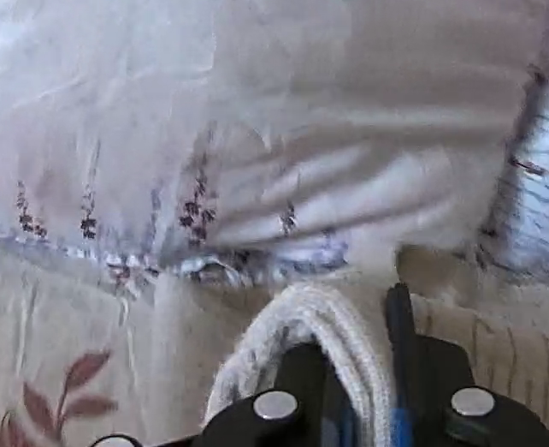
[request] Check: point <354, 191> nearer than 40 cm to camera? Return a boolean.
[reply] true
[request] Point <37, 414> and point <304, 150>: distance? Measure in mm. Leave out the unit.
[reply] 208
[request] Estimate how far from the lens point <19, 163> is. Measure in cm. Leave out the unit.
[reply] 26.2
